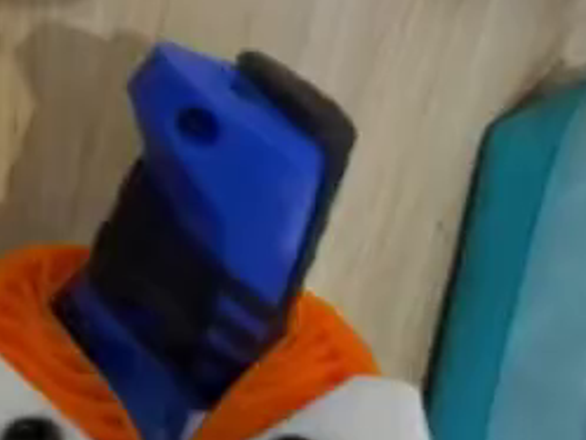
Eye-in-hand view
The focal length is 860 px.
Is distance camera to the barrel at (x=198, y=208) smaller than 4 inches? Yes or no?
no
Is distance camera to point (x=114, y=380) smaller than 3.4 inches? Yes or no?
no
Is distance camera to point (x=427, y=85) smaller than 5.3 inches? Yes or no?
no
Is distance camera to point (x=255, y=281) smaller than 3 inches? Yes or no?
no
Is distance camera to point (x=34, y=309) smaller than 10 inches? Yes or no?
yes
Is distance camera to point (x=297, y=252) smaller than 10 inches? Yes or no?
yes
